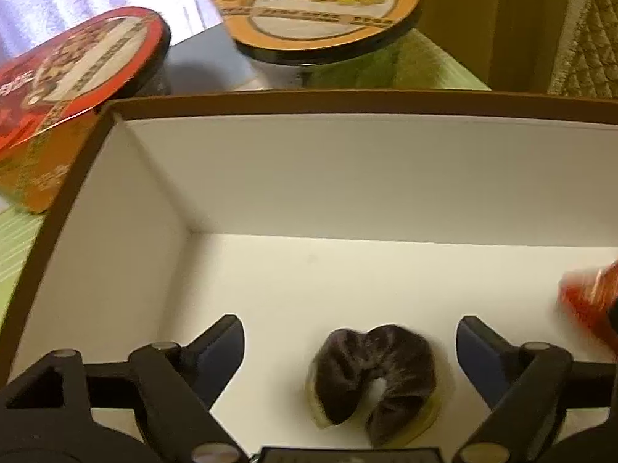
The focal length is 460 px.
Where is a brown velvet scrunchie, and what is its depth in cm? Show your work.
Pixel: (351, 358)
Edges: (308, 393), (437, 381)
Span in the image = sqrt((437 - 308)^2 + (393 - 381)^2) = 130 px
True span ≈ 5.8 cm
Depth = focal length * true span / span in the image = 460 * 5.8 / 130 = 20.5 cm
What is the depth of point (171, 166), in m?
0.23
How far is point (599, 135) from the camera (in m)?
0.18
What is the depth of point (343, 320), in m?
0.25
